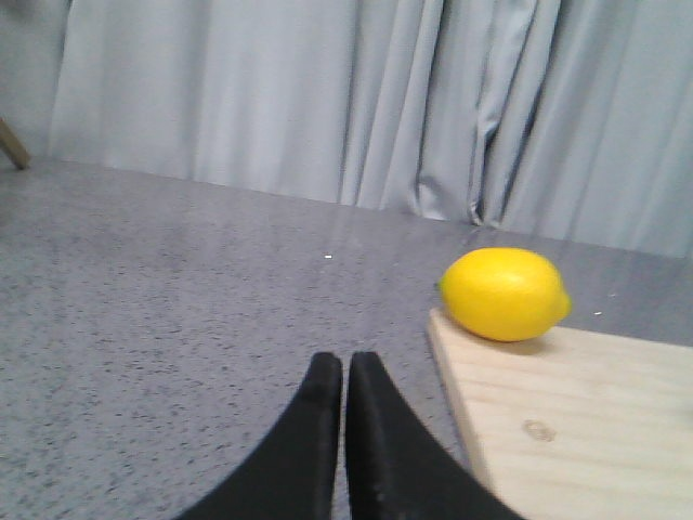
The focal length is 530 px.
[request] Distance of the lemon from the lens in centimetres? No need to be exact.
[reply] 36 cm
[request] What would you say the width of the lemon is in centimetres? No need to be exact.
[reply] 8 cm
